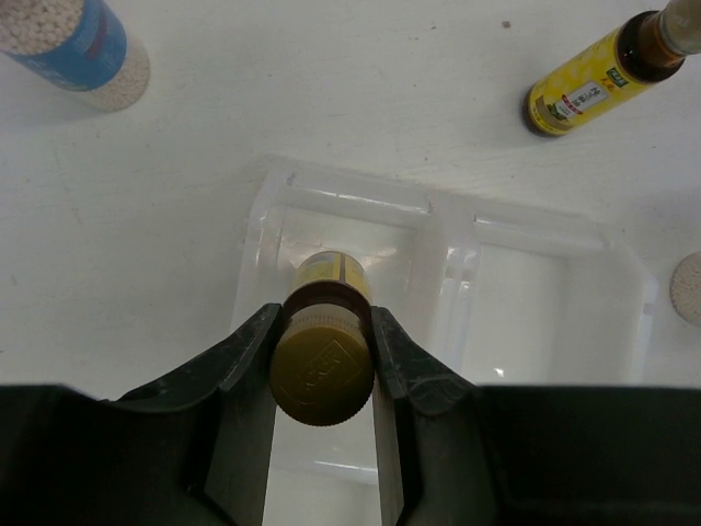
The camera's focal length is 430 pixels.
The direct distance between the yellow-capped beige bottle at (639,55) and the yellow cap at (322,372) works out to 23 centimetres.
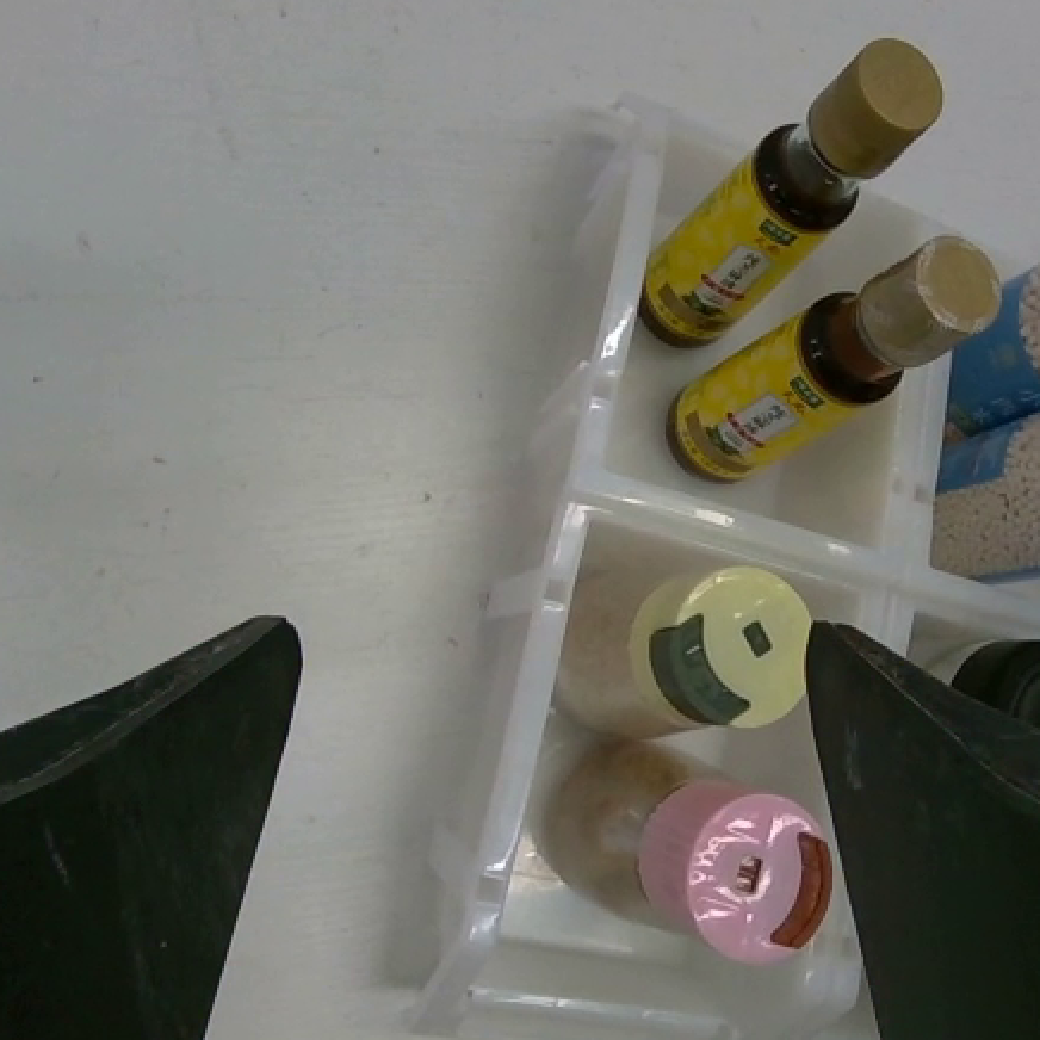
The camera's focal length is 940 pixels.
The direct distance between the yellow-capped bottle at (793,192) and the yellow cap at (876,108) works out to 4 centimetres.
